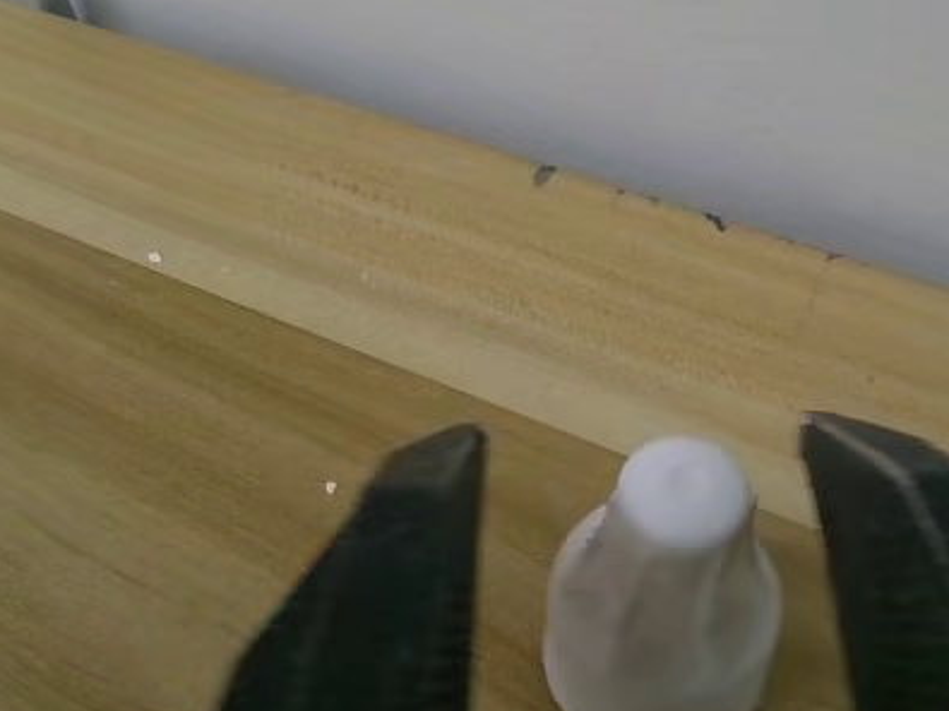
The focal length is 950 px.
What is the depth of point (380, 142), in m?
0.199
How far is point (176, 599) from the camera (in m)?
0.131
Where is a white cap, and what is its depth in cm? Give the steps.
Location: (649, 680)
Opposite edges: (549, 591), (779, 608)
Apparent span = sqrt((779 - 549)**2 + (608 - 591)**2) = 231 px
Actual span ~ 2.6 cm
Depth = focal length * actual span / apparent span = 950 * 2.6 / 231 = 10.7 cm
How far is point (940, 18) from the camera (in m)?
0.168
